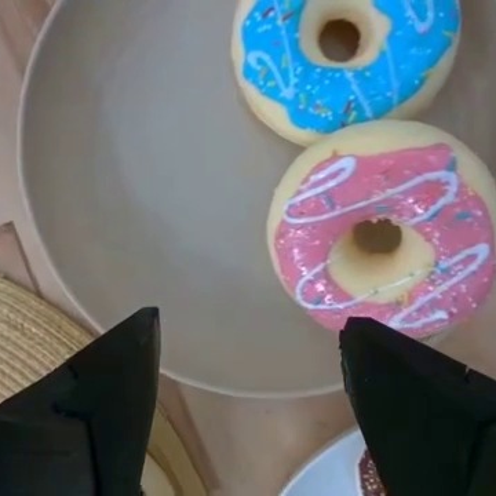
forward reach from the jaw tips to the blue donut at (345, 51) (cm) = 10.1
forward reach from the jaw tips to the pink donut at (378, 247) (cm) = 5.9
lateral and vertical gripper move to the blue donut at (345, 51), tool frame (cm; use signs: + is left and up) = [-4.3, 7.0]
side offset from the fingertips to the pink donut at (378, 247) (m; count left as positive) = -0.050
